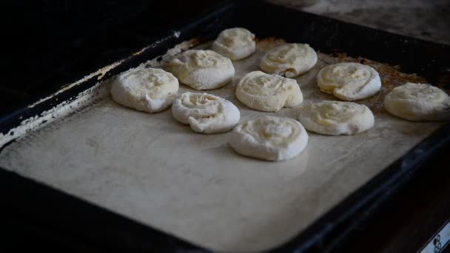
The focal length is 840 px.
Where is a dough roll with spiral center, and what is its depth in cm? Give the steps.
Pixel: (269, 138)
Edges: (230, 138), (307, 137)
Size in pixels = sqrt((307 - 230)**2 + (138 - 137)**2) = 77 px
True size ~ 7.3 cm
Distance = focal length * true size / size in pixels = 840 * 7.3 / 77 = 79.6 cm
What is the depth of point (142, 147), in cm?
80.6
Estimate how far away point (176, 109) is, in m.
0.850
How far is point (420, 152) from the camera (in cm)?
74.2
